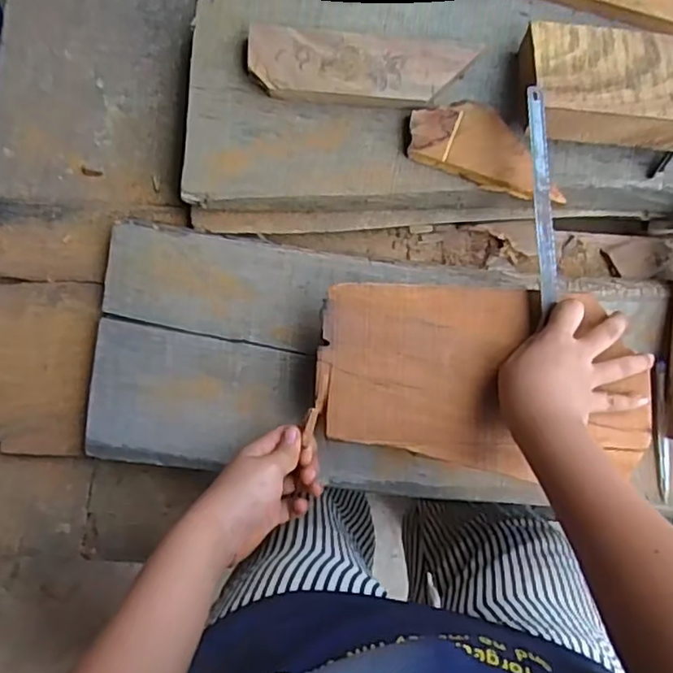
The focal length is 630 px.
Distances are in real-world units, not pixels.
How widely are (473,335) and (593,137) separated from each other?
0.22 metres

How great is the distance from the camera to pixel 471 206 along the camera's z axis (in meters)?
0.62

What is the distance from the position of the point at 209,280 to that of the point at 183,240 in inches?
1.77

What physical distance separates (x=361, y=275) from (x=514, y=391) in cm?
19.0

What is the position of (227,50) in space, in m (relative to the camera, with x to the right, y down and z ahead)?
(-0.102, -0.268, 0.592)

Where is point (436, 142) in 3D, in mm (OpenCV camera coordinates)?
(93, -180, 586)

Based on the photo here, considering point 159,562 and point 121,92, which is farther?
point 121,92

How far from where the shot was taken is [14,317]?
0.61 metres

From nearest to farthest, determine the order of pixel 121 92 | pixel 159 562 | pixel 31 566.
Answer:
pixel 159 562
pixel 121 92
pixel 31 566

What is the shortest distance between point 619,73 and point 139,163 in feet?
1.53

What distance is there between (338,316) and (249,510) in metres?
0.17

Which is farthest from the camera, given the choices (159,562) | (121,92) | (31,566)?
(31,566)

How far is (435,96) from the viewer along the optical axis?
1.951 feet

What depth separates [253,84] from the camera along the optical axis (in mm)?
590

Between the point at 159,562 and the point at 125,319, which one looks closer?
the point at 159,562

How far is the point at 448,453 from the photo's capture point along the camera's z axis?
54.7cm

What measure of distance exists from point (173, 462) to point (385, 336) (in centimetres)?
23.1

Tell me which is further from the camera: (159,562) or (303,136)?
(303,136)

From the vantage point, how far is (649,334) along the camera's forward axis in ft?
2.04

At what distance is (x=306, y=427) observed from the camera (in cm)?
52.8

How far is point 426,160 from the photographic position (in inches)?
23.22

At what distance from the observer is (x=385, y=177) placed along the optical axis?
0.59 metres

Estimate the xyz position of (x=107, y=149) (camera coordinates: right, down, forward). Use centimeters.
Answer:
(-23.2, -19.0, 64.2)
